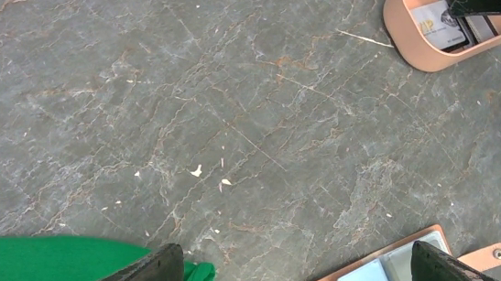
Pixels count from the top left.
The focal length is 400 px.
Say whether the tan card holder at [492, 256] is left of the gripper.
A: No
B: Yes
A
I need the approach-axis distance from the fingertips to the tan card holder at [492, 256].
A: 62 millimetres
B: 126 millimetres
C: 513 millimetres
D: 254 millimetres
B
